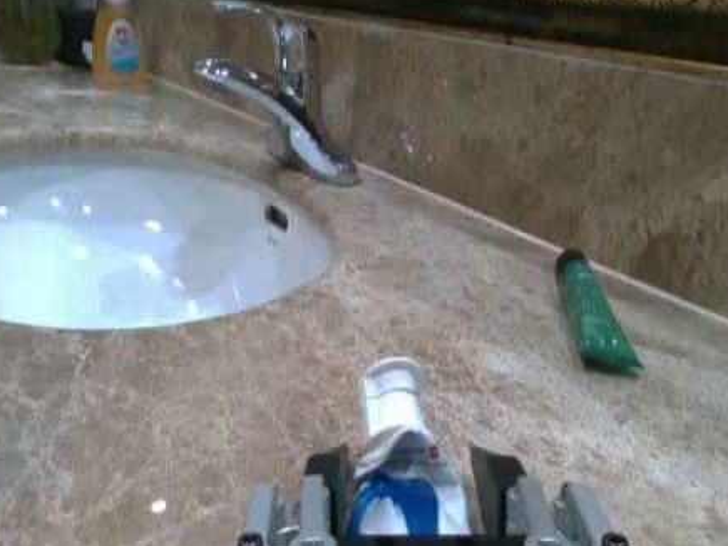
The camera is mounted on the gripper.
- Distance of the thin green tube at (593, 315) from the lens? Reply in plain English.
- The thin green tube at (593, 315) has a depth from the camera of 32.9cm.
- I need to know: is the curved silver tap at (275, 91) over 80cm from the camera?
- no
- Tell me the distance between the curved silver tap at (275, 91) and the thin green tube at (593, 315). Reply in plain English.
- As the crow flies, the curved silver tap at (275, 91) to the thin green tube at (593, 315) is 37.3cm.
